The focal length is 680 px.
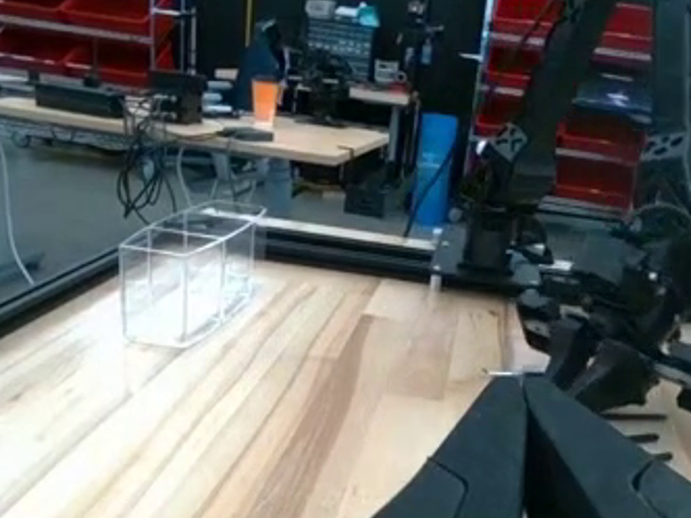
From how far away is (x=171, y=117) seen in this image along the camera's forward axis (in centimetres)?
215.6

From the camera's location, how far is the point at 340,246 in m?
0.833

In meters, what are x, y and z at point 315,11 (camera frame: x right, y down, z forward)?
(-0.169, -1.539, 4.365)

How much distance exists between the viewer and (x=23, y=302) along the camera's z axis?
0.595m

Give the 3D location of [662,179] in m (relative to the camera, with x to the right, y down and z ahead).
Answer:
(0.259, -0.066, 0.522)

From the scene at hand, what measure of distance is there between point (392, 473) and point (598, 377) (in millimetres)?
180

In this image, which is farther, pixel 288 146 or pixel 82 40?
pixel 82 40

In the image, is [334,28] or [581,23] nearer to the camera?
[581,23]

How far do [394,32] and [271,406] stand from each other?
161.26 inches

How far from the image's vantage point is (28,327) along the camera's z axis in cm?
58.5

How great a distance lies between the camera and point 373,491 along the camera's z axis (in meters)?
0.397

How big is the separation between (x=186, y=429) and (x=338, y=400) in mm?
108

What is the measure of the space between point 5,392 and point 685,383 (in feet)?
1.532

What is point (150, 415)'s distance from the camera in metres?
0.469

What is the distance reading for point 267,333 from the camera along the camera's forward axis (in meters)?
0.607

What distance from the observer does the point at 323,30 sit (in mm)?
4358

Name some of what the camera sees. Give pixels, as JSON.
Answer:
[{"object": "holder", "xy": [190, 275]}]

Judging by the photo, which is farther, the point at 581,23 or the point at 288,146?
the point at 288,146
